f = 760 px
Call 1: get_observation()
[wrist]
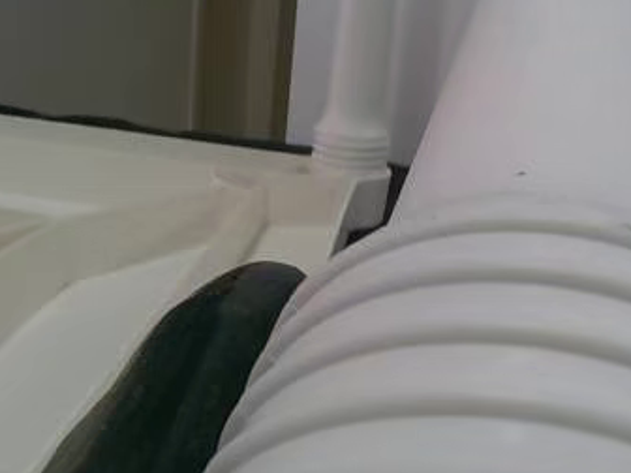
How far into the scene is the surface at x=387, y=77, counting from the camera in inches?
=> Estimated at 18 in.
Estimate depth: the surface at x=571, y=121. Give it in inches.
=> Somewhere near 3 in.
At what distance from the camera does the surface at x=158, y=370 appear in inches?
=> Maybe 3 in.
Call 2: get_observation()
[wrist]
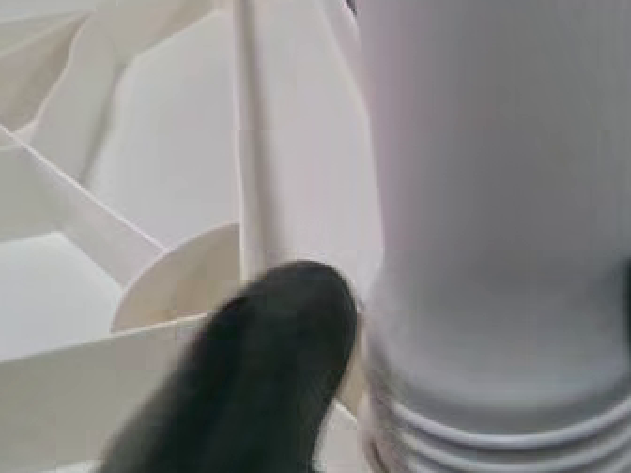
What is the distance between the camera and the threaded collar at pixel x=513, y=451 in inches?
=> Roughly 4 in.
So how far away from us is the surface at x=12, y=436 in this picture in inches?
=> Approximately 5 in.
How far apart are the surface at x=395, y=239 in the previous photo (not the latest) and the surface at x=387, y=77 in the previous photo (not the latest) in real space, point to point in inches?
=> roughly 16 in
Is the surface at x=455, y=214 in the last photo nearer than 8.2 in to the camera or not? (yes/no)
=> Yes.
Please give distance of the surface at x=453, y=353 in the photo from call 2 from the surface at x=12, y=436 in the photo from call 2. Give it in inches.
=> Estimated: 3 in.
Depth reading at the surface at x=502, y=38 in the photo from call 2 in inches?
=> I'd say 3 in.
